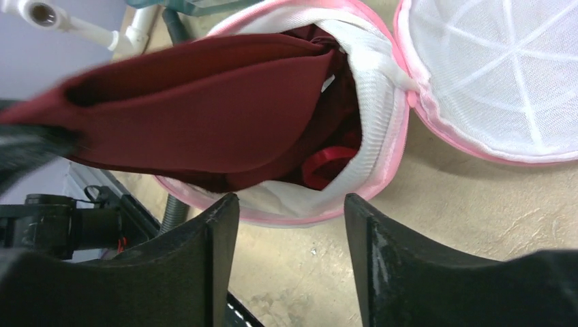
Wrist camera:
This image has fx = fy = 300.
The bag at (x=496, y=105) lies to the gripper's right.
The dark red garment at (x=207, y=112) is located 2.3 inches from the end effector's fingertips.
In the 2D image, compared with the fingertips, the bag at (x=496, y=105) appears higher.
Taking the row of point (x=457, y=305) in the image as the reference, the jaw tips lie above it.
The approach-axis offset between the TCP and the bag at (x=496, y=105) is 3.0 inches.
